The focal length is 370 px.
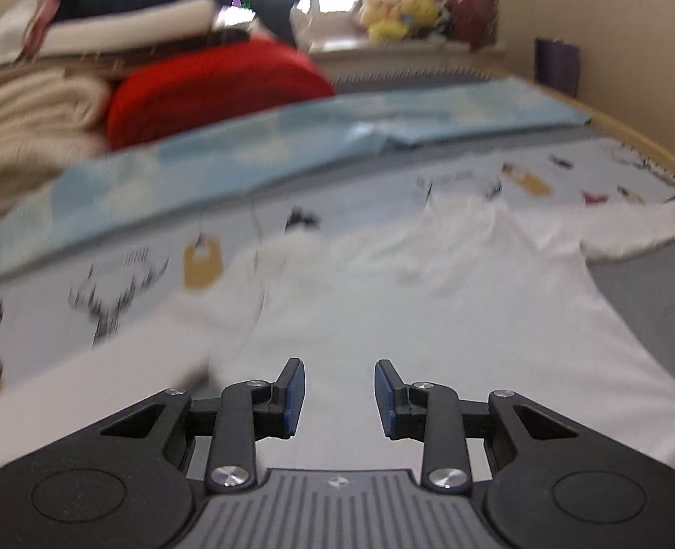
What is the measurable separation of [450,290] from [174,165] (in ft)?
2.17

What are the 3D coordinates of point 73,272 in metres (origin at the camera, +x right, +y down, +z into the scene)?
(-0.487, -0.005, 0.559)

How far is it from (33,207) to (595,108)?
2036 millimetres

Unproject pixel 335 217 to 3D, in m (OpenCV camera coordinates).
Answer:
(-0.004, -0.095, 0.614)

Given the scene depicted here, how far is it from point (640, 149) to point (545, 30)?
0.95 metres

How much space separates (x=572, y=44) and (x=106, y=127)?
1819 mm

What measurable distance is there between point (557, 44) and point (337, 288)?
1.49 meters

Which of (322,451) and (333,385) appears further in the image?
(333,385)

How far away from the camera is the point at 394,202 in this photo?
0.63 metres

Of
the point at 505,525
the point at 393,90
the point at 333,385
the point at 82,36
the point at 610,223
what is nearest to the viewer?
the point at 505,525

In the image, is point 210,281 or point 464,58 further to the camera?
point 464,58

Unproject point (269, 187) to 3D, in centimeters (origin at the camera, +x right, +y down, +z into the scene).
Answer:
(-13.4, -17.1, 71.4)

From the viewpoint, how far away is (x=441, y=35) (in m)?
1.39

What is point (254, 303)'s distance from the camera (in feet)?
1.56

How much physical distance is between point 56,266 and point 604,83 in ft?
6.36

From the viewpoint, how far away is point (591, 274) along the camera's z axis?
0.46 meters

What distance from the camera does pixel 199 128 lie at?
0.81m

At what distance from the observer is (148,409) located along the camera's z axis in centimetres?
8.2

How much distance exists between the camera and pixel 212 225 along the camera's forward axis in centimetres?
62.6

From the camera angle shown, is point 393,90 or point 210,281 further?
point 393,90

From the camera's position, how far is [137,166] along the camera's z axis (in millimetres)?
760

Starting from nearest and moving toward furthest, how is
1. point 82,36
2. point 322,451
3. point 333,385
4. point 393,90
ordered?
1. point 322,451
2. point 333,385
3. point 82,36
4. point 393,90

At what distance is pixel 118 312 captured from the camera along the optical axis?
477 mm
